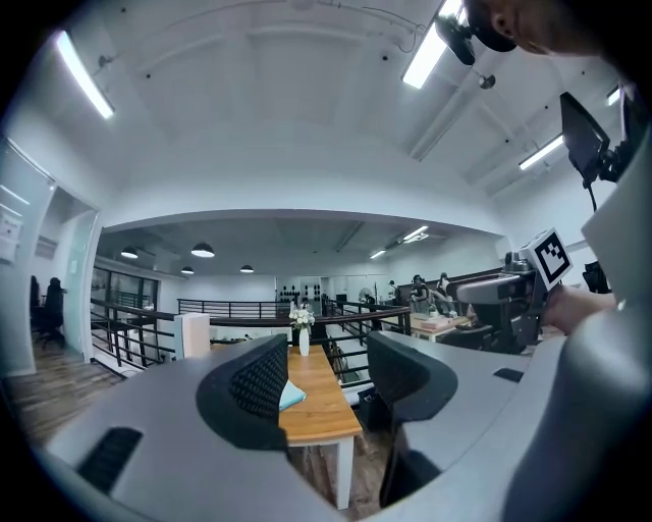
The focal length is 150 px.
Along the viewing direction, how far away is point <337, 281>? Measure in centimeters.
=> about 596.7 centimeters
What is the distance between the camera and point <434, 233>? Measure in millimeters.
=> about 4288 millimeters
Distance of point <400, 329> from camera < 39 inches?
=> no
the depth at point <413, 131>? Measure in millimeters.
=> about 1931 millimeters
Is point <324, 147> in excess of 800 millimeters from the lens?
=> yes
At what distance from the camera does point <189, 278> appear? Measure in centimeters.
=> about 528.4 centimeters
